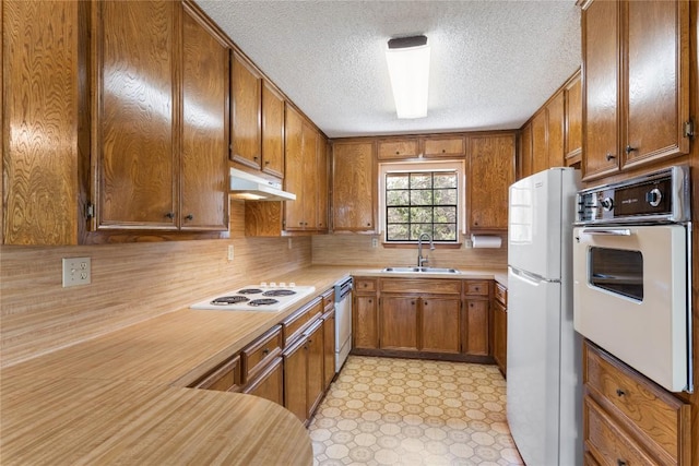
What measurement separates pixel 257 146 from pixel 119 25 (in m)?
1.12

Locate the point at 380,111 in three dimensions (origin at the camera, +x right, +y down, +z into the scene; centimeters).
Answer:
(28, -108, 315)

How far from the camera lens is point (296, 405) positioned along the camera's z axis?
206cm

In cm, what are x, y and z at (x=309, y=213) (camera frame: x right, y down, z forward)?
(-38, -19, 342)

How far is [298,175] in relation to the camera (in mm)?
3143

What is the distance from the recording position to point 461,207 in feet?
13.1

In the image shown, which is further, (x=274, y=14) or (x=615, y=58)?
(x=274, y=14)

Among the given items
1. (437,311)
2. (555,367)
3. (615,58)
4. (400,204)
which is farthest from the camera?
(400,204)

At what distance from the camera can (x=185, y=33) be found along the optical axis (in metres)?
1.58

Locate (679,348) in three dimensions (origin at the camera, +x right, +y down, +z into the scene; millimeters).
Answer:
(889, 312, 954)

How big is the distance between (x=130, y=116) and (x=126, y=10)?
0.36 metres

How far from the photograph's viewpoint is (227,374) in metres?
1.36

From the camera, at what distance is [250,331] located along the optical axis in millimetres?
1545

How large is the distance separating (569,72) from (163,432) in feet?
9.34

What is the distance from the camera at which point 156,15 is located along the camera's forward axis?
1.41 metres

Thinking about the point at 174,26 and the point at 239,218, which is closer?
the point at 174,26

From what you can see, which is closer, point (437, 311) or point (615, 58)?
point (615, 58)

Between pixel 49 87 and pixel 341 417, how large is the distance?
2392 millimetres

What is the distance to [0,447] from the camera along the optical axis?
0.75m

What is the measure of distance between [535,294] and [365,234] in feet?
7.95

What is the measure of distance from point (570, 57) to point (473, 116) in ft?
3.73

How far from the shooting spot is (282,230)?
9.09 ft

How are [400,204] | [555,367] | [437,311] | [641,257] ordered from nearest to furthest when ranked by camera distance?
[641,257]
[555,367]
[437,311]
[400,204]
